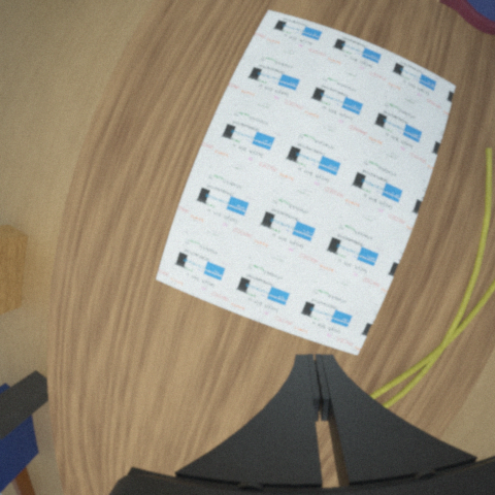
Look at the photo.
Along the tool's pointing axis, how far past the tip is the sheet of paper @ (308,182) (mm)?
151
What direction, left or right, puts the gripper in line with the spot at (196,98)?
left
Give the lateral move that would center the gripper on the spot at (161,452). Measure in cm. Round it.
17 left
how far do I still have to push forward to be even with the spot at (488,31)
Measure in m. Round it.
0.15
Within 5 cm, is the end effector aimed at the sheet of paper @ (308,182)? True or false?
false
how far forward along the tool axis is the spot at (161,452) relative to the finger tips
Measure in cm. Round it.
15
